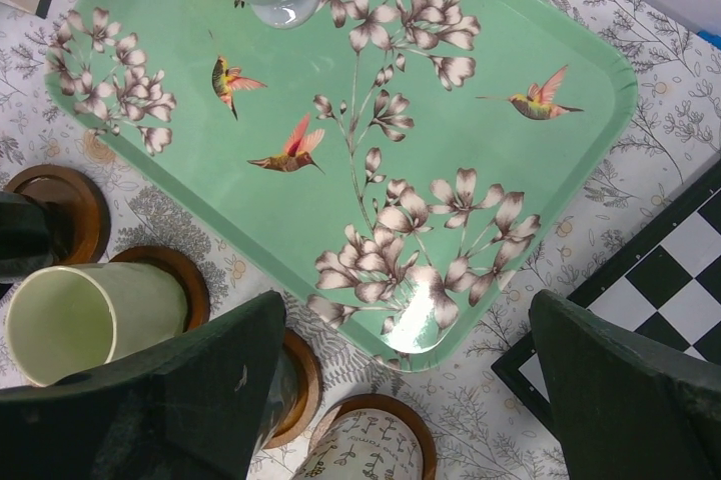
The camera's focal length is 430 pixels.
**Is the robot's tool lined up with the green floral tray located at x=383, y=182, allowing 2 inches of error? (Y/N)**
N.

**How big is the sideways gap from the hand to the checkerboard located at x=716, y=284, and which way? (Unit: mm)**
Right by 228 millimeters.

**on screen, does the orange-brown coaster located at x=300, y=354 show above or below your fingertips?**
Below.

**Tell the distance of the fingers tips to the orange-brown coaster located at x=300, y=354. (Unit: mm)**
251 millimeters.

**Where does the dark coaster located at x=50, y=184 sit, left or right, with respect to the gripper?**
Left.

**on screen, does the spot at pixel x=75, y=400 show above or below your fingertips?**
Below.

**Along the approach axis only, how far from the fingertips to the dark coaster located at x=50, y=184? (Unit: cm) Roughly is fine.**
22 centimeters.

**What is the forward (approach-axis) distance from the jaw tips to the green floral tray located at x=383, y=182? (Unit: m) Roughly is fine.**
0.19 meters.

